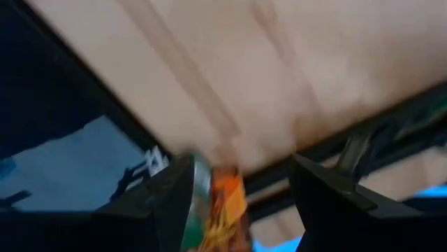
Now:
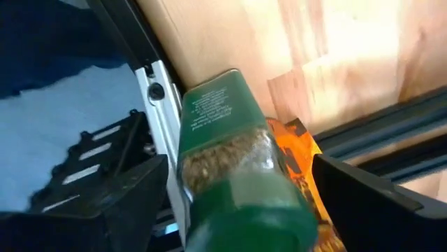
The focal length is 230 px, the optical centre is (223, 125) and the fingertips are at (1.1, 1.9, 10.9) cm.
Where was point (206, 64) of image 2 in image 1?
[177, 142]
